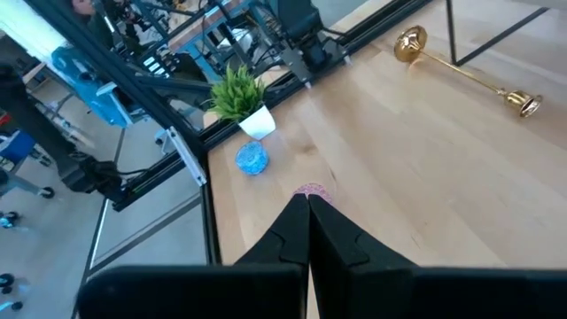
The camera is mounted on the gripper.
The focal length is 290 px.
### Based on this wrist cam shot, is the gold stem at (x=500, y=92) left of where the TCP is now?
No

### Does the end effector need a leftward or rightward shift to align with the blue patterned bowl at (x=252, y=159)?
Left, as far as I can tell.

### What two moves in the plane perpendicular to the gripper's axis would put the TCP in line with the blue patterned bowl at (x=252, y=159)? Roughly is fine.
It's 7 centimetres left and 14 centimetres down.

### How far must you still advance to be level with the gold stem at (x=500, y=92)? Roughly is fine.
32 centimetres forward.

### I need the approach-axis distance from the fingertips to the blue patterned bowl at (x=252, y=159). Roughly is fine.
The blue patterned bowl at (x=252, y=159): 42 centimetres.

